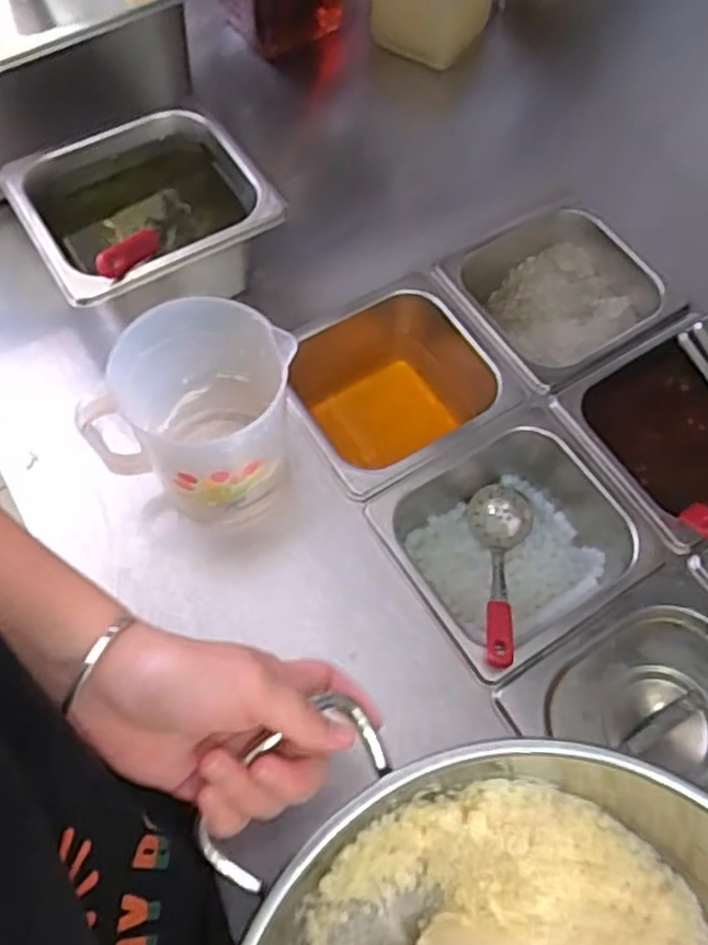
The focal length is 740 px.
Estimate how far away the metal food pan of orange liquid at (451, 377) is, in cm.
64.2
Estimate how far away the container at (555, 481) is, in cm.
57.8
